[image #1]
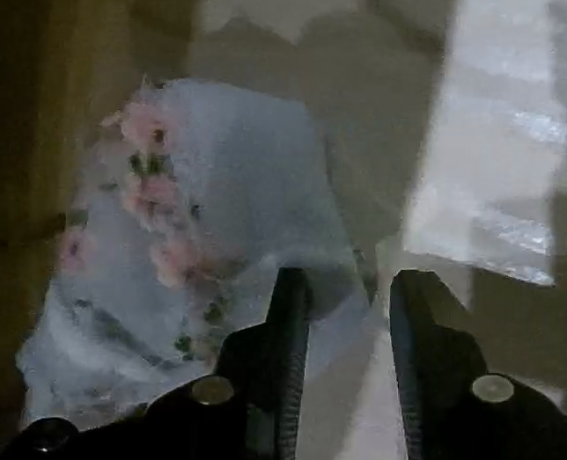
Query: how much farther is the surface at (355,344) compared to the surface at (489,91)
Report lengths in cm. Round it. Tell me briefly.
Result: Estimated 3 cm.
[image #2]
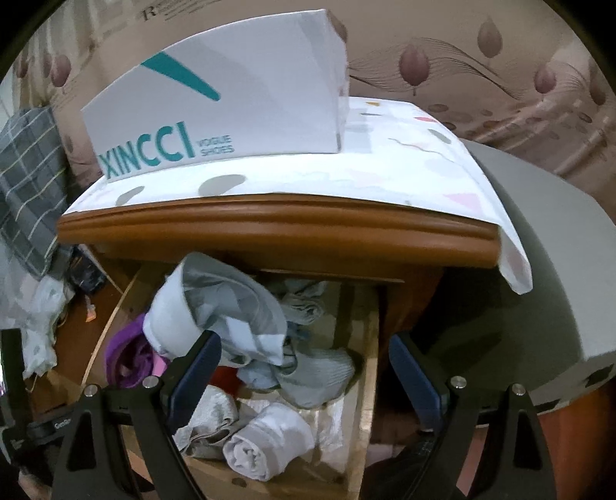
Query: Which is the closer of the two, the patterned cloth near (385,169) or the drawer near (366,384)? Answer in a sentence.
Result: The patterned cloth is in front.
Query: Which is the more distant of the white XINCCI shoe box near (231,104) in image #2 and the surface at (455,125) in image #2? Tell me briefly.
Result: the surface at (455,125) in image #2
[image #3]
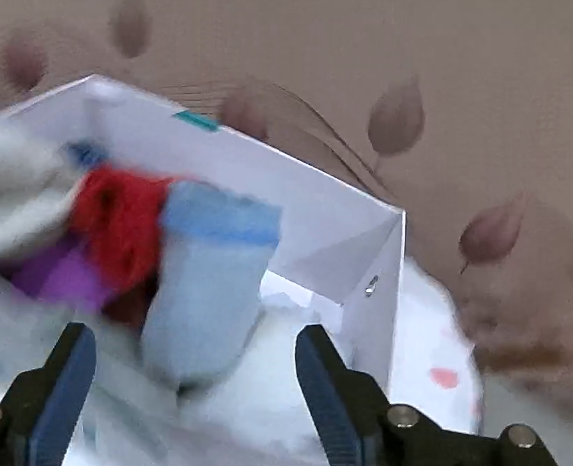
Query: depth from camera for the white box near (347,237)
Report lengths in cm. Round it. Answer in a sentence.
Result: The camera is 36 cm from the white box near (347,237).
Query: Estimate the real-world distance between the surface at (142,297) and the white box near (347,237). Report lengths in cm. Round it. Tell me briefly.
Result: Around 19 cm, point to point.
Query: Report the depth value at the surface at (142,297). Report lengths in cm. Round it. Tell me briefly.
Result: Depth: 22 cm.
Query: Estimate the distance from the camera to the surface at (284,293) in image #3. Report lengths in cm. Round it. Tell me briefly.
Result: 38 cm, roughly.
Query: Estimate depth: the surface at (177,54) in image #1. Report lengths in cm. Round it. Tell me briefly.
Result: About 16 cm.
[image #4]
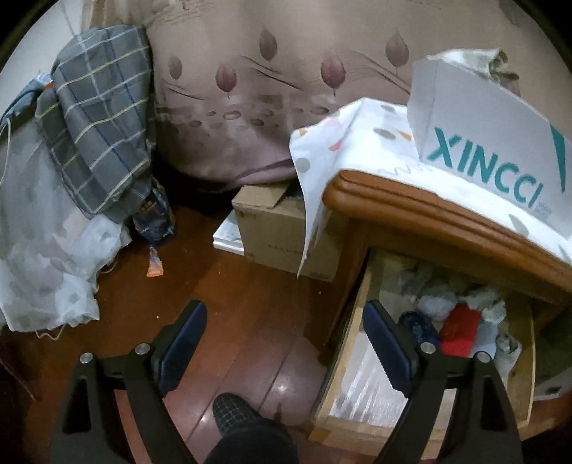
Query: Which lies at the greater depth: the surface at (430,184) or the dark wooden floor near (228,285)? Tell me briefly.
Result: Probably the dark wooden floor near (228,285).
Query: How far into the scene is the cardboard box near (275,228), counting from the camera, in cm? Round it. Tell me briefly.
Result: Close to 55 cm.
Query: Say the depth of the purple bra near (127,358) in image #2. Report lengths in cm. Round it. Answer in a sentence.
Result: Its depth is about 24 cm.
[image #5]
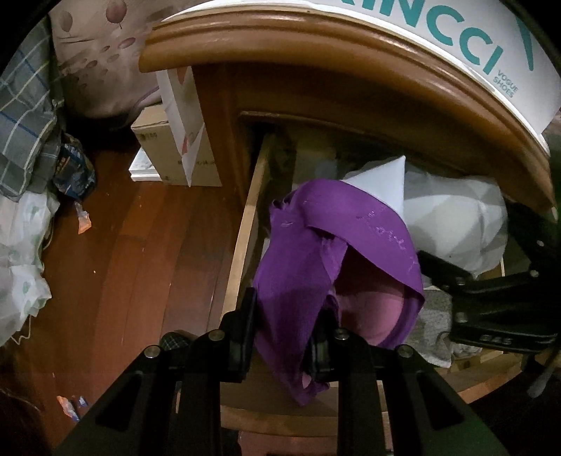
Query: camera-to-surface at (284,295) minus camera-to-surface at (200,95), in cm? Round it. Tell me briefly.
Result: Estimated -2 cm.
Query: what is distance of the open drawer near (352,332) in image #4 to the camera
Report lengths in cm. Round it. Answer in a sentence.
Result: I'd say 23 cm.
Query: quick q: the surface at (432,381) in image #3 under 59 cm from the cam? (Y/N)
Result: Y
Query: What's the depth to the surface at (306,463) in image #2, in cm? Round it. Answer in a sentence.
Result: That's 19 cm.
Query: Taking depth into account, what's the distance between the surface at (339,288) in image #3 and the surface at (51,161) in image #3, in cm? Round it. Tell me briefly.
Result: Just about 27 cm.
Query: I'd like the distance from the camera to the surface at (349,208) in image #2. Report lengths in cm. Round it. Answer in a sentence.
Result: The surface at (349,208) in image #2 sits about 11 cm away.
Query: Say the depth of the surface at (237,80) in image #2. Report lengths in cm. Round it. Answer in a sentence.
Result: I'd estimate 12 cm.
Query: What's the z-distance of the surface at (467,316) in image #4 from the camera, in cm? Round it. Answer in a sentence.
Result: It's 24 cm away.
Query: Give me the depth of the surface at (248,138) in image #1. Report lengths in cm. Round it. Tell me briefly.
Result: Estimated at 14 cm.
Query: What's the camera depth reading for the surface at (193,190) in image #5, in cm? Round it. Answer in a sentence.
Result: Its depth is about 57 cm.
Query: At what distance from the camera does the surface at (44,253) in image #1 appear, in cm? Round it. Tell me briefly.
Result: Somewhere near 20 cm.
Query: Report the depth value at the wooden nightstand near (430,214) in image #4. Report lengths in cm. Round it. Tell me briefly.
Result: Approximately 14 cm.
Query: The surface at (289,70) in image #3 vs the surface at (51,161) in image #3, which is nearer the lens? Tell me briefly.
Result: Looks like the surface at (51,161) in image #3.
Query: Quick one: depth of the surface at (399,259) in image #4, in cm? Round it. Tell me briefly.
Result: 36 cm, roughly.
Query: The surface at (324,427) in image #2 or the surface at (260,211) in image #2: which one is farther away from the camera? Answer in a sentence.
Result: The surface at (324,427) in image #2 is further.
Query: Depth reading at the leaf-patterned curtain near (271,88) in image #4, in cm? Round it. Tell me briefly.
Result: Looks like 46 cm.
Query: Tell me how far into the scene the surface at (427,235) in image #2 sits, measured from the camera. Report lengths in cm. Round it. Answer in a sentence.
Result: That's 11 cm.
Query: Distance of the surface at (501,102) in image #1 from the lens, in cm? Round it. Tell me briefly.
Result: About 10 cm.
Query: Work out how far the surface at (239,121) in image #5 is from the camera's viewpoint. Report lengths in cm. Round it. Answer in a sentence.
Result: I'd say 15 cm.
